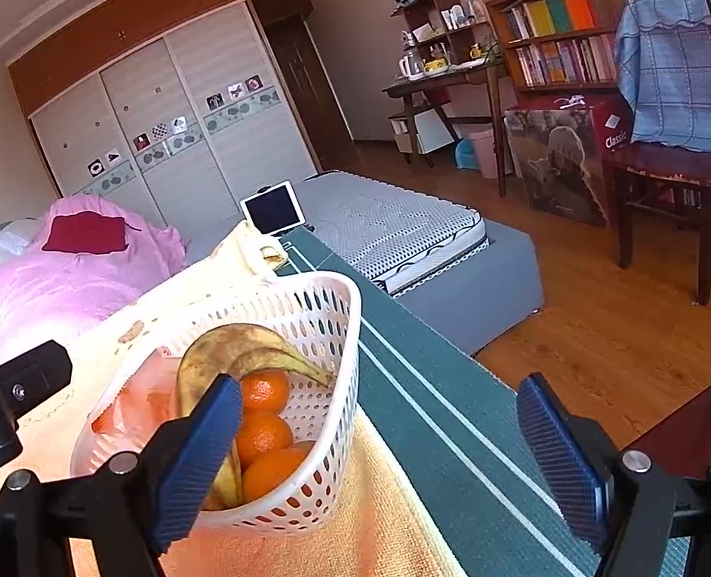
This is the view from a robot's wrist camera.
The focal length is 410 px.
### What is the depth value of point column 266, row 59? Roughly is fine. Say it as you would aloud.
Three hundred thirty-two centimetres.

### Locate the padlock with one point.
No padlock in this image.

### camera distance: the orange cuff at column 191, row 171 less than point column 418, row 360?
Not in this picture.

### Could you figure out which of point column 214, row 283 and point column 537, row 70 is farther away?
Point column 537, row 70.

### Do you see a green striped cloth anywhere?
Yes.

